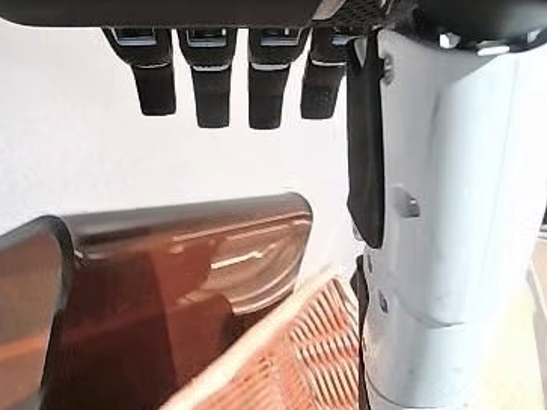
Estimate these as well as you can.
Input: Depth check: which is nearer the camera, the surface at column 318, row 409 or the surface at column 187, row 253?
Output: I'd say the surface at column 187, row 253.
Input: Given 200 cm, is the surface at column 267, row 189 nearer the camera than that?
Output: Yes.
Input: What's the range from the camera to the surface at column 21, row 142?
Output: 63.5 cm from the camera.
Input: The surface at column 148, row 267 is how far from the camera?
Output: 31.8 cm, roughly.
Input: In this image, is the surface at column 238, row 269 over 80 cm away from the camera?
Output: No.
